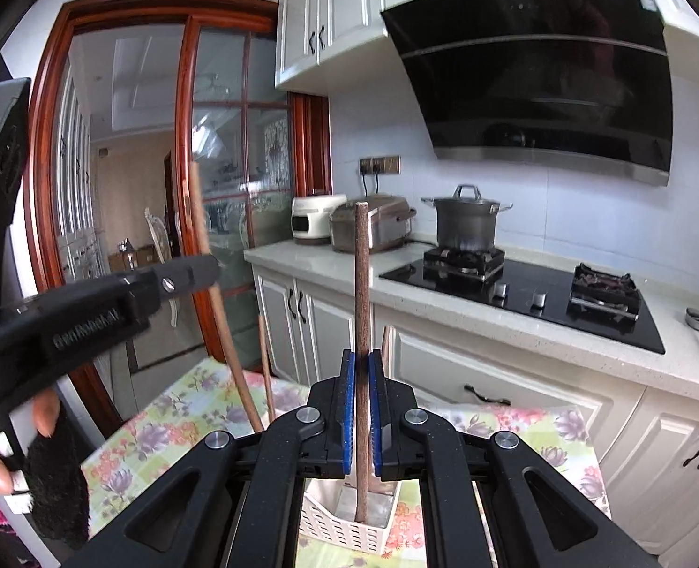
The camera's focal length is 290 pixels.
(1) I want to know how far the table @ (181, 424) is from the camera. Measure in cm. Answer in a sentence.
Solution: The distance between the lens and the table @ (181, 424) is 41.6 cm.
(2) Can you measure the table @ (181, 424) to the white slatted basket @ (345, 527), in cm? Answer in a sentence.
Solution: From the table @ (181, 424) to the white slatted basket @ (345, 527) it is 37.3 cm.
(3) Please report the distance between the lens and the white slatted basket @ (345, 527). Measure in cm. Answer in a sentence.
Solution: Measured from the camera, the white slatted basket @ (345, 527) is 19.7 cm away.
(4) Could you estimate how far point (147, 112) is from the camera, in cm? Answer in a sentence.
Solution: From the viewpoint of this photo, point (147, 112) is 313.0 cm away.
(5) whats closer to the camera point (242, 255) or point (484, 162)
Answer in a sentence.
Solution: Weighing point (242, 255) against point (484, 162) for camera distance, the nearer is point (484, 162).
